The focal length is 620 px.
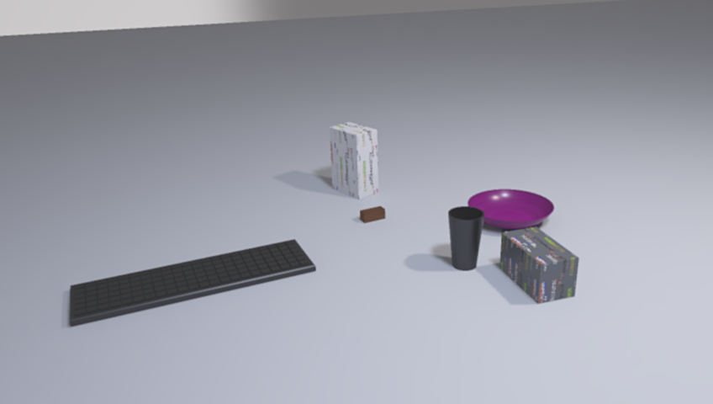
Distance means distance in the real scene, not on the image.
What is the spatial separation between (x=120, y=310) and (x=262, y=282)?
0.249m

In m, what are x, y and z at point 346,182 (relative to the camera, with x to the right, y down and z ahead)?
(-0.024, -0.049, 1.538)

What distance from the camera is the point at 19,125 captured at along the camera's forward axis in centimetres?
229.4

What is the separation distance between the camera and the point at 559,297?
1.067m

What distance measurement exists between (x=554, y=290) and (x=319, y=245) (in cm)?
47.9

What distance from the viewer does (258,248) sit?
4.110 feet

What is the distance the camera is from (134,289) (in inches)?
44.09

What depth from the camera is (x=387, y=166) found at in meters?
1.739

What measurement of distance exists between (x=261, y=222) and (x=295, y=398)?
611 mm

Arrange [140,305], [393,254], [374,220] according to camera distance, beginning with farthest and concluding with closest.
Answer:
[374,220] → [393,254] → [140,305]

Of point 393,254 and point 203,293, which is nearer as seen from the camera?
point 203,293

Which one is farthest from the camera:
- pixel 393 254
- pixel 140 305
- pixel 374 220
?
pixel 374 220

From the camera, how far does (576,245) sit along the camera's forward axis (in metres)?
1.255

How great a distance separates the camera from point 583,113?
2185 mm

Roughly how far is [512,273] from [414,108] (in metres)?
1.286

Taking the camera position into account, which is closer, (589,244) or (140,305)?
(140,305)

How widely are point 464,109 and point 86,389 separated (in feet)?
5.603

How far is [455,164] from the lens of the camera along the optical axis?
1732mm

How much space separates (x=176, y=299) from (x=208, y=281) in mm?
67

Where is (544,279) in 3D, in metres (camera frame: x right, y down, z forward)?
(0.314, 0.130, 1.043)

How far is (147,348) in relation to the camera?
98.1 cm

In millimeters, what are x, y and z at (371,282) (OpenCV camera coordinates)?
(27, 148, 1147)

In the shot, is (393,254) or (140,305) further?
(393,254)
